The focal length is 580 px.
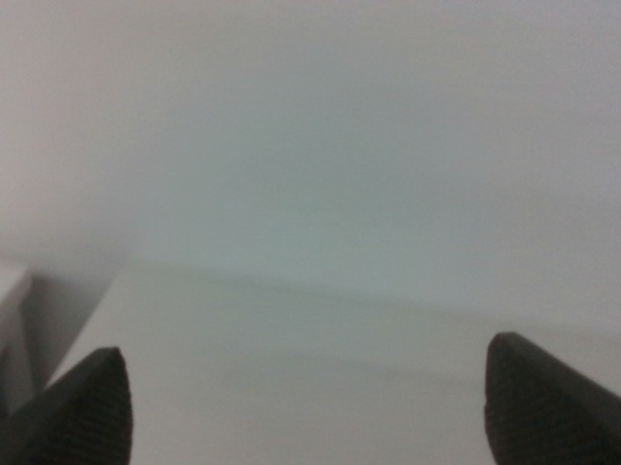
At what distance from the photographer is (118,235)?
631 millimetres

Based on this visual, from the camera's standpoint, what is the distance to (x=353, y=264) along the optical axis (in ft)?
2.074

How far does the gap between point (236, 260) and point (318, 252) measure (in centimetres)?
9.1

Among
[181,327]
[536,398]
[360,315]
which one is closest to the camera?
[536,398]

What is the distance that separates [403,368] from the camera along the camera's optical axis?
1.850 ft

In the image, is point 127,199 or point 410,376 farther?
point 127,199

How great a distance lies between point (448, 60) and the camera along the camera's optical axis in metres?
0.529

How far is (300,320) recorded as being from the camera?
60.8 centimetres

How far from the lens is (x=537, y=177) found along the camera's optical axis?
0.582 metres

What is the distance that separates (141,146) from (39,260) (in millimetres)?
192

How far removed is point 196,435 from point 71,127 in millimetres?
323

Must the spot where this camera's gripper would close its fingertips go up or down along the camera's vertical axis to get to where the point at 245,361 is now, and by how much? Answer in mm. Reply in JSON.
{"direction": "down", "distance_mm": 90}

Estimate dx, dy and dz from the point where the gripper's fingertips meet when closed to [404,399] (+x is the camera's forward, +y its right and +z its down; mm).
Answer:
(408, 82, 121)

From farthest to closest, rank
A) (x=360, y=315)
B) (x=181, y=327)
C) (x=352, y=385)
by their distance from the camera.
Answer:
(x=360, y=315) > (x=181, y=327) > (x=352, y=385)

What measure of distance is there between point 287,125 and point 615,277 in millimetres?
380

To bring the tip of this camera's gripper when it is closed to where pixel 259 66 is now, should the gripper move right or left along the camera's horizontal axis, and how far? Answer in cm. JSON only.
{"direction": "left", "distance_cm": 4.9}

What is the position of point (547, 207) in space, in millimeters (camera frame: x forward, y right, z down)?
(596, 239, -25)

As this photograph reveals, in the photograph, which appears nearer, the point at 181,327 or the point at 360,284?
the point at 181,327

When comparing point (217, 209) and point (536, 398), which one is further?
point (217, 209)

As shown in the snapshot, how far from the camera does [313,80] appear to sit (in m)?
0.543

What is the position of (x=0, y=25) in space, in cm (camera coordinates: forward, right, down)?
(53.6, -28.4, -19.1)

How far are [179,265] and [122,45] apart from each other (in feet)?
0.773

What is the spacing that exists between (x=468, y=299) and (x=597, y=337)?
14.8 centimetres

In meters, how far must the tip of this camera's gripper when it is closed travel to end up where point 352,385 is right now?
0.431

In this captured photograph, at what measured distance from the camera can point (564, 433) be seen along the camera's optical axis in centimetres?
8.9

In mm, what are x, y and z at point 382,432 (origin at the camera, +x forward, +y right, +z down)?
(489, 60, 167)

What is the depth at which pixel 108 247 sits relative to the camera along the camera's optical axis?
638 millimetres
